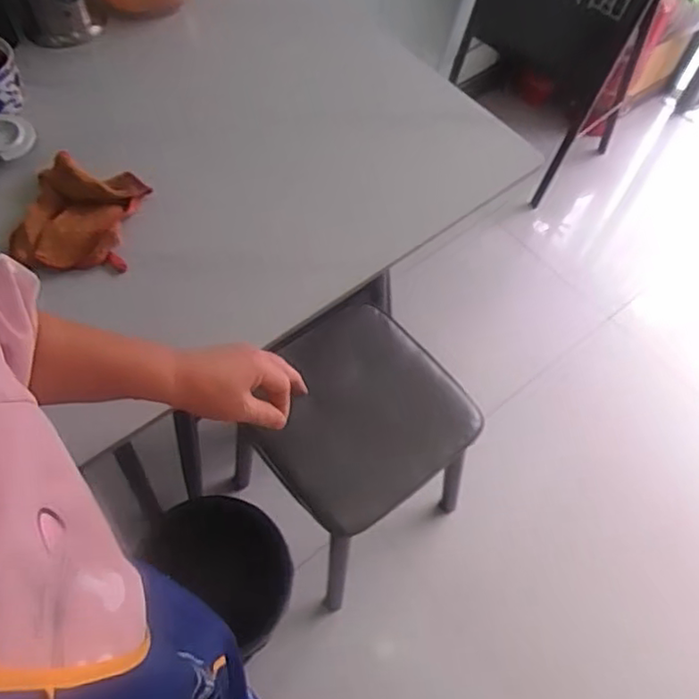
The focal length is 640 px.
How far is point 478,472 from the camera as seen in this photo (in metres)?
1.711

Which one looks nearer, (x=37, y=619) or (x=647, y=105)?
(x=37, y=619)

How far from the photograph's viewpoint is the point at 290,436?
99.5 cm

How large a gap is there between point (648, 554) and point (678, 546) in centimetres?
7.1

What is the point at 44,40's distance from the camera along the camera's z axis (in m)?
0.935

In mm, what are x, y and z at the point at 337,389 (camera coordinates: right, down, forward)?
(-19, 64, 1017)

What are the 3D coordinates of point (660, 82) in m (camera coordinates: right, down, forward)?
(0.852, -0.732, 1.807)

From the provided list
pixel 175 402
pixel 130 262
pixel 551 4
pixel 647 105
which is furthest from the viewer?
pixel 647 105

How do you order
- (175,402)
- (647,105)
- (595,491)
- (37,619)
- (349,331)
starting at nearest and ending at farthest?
1. (37,619)
2. (175,402)
3. (349,331)
4. (595,491)
5. (647,105)

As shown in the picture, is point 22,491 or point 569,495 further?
point 569,495

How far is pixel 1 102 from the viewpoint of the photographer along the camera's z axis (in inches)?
32.41

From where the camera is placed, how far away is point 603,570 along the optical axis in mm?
1630

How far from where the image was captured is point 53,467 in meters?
0.285

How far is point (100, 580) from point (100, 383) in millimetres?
209

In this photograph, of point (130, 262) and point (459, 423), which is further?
point (459, 423)

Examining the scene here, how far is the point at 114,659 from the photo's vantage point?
301 millimetres

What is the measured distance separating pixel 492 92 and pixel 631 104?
1.574ft

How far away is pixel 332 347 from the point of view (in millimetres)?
1038

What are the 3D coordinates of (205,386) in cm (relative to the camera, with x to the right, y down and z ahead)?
(-11.2, 2.9, 49.8)

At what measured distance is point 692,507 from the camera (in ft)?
5.239

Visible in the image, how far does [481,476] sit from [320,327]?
0.853 m

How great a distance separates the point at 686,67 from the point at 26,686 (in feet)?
6.795

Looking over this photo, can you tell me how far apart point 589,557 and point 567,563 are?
0.188ft
